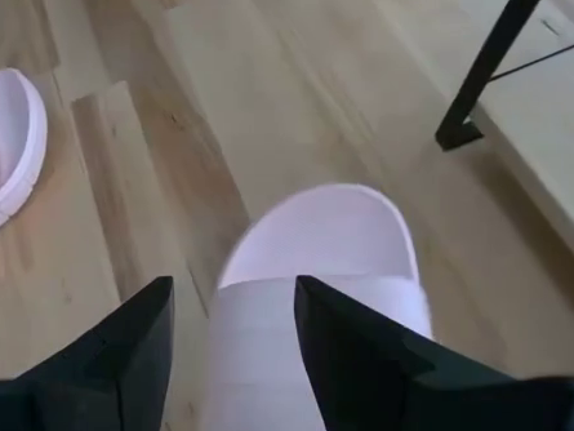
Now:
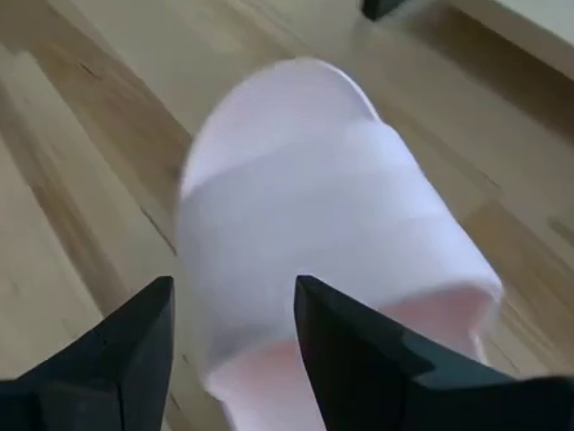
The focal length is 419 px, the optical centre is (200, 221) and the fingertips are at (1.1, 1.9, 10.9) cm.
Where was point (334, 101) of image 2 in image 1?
[380, 239]
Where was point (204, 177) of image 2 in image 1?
[243, 279]
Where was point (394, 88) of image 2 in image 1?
[443, 222]
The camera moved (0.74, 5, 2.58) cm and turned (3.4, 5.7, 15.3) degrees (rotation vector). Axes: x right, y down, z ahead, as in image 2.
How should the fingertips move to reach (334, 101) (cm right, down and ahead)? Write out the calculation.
Match in image 1: (380, 239)
Lens distortion: small
Corrected for the turn = (380, 239) rotated by (-3.4, -5.7, -15.3) degrees = (335, 221)
Disparity in y = 221 − 101 = 120 px
Pixels from centre = 221 − 221 = 0 px
Depth = (focal length × move down − pixels from centre × move ahead) ÷ disparity = (419 × 5 − 0 × 2.58) ÷ 120 = (2095 − 0) ÷ 120 = 2095 ÷ 120 = 17.5 cm
Right of the camera = (x − centre x) × depth ÷ focal length = (334 − 200) × 17.5 ÷ 419 = 5.6 cm
Down from the camera = (y − centre y) × depth ÷ focal length = (101 − 221) × 17.5 ÷ 419 = -5.0 cm
From the fingertips = (right, down, depth) − fingertips = (5.6, -5.0, 17.5) − (1.1, 1.9, 10.9) = (4.5, -6.9, 6.6) cm
Would the fingertips close on that exact spot? no
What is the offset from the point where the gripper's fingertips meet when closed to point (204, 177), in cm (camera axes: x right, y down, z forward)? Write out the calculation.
Match in image 1: (243, 279)
Lens distortion: small
Corrected for the turn = (243, 279) rotated by (-3.4, -5.7, -15.3) degrees = (219, 296)
Disparity in y = 296 − 177 = 119 px
Pixels from centre = 296 − 221 = 75 px
Depth = (focal length × move down − pixels from centre × move ahead) ÷ disparity = (419 × 5 − 75 × 2.58) ÷ 119 = (2095 − 193.5) ÷ 119 = 1901.5 ÷ 119 = 16.0 cm
Right of the camera = (x − centre x) × depth ÷ focal length = (204 − 200) × 16.0 ÷ 419 = 0.2 cm
Down from the camera = (y − centre y) × depth ÷ focal length = (177 − 221) × 16.0 ÷ 419 = -1.7 cm
From the fingertips = (right, down, depth) − fingertips = (0.2, -1.7, 16.0) − (1.1, 1.9, 10.9) = (-0.9, -3.6, 5.1) cm
Would the fingertips close on that exact spot? no
